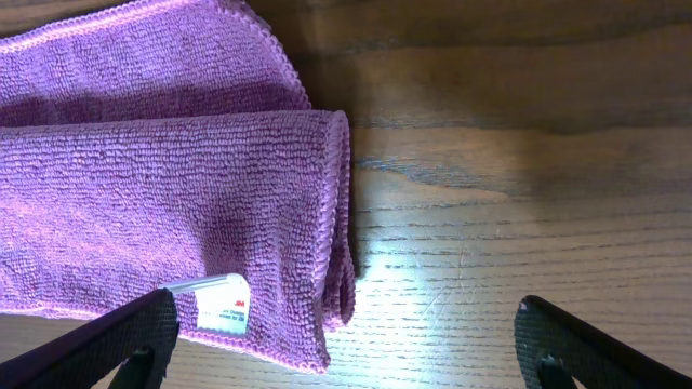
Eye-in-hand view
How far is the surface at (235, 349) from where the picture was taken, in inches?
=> 4.7 in.
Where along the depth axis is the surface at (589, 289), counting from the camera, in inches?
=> 4.8 in.
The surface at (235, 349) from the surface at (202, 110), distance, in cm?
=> 8.7 cm.
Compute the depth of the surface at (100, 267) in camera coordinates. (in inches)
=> 5.5 in.
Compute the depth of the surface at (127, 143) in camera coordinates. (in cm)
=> 11.7 cm.
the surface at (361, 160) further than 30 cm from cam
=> No.
